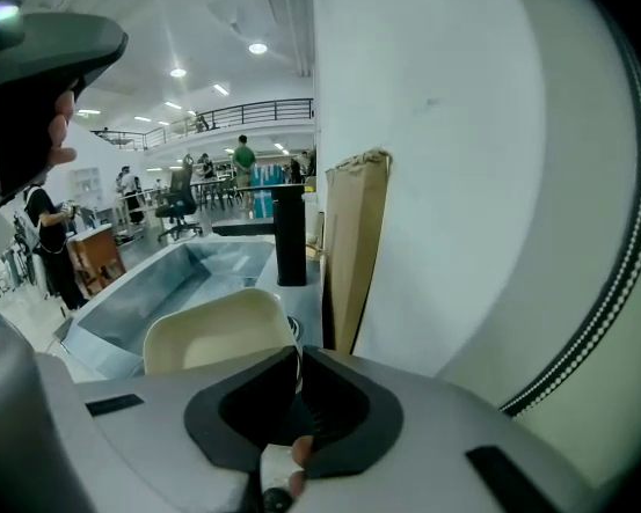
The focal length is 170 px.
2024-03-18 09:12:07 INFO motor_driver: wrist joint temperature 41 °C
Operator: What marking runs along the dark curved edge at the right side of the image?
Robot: A row of small pale dots
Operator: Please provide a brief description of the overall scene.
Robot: A gripper holds a cream-coloured, shallow tray near a metallic sink beside a white wall. Behind it is a large, bright indoor space with several people, furniture and an upper level bordered by a railing.
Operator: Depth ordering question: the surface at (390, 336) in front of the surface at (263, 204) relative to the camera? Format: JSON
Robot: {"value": true}
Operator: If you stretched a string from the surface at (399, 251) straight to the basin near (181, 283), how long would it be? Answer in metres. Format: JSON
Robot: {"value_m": 0.638}
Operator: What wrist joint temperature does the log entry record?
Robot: 41 °C
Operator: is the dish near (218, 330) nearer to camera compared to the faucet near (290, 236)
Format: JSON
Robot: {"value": true}
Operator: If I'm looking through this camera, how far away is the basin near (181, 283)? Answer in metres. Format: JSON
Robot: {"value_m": 0.475}
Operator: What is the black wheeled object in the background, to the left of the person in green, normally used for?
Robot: Sitting at a desk
